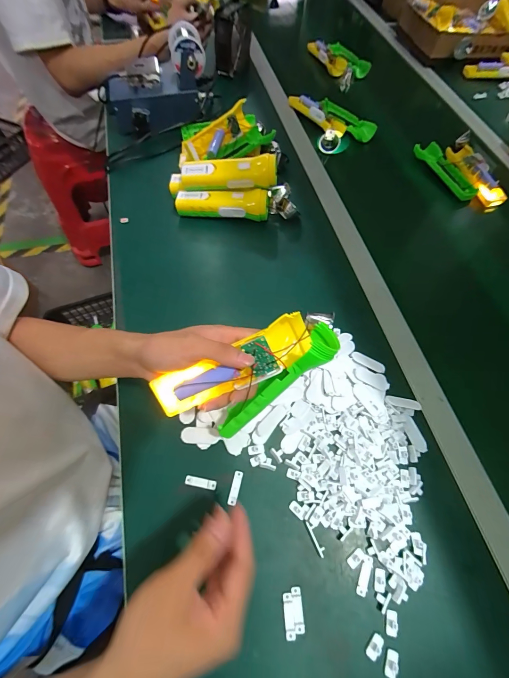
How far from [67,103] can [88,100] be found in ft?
0.215

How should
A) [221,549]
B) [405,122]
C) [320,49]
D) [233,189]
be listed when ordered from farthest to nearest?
[405,122], [320,49], [233,189], [221,549]

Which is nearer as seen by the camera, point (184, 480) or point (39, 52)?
point (184, 480)

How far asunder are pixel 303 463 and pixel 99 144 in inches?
44.20

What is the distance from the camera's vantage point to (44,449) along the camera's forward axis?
30.1 cm

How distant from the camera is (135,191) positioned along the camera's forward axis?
23.27 inches

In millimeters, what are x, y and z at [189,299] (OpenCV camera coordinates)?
(-115, -70, 521)

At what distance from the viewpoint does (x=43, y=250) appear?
1.440m

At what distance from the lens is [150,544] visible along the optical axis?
322 mm

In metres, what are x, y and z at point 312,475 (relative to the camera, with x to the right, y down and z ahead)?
(0.070, 0.166, 0.357)

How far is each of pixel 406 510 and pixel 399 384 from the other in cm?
15.7

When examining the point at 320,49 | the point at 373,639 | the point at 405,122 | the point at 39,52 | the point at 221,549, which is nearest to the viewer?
the point at 221,549

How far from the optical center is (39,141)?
1.004 metres

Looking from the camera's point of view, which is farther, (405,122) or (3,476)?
(405,122)

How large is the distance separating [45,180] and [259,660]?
4.786 feet

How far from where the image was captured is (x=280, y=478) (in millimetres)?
359

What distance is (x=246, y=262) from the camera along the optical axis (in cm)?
52.7

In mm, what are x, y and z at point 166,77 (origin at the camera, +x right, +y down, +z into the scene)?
(-185, -551, 620)

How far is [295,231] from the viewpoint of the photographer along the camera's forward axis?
0.542 meters

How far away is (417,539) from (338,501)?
0.308 feet

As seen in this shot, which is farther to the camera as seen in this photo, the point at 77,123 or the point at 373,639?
the point at 77,123

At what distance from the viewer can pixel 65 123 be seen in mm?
882

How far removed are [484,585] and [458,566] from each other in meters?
0.028
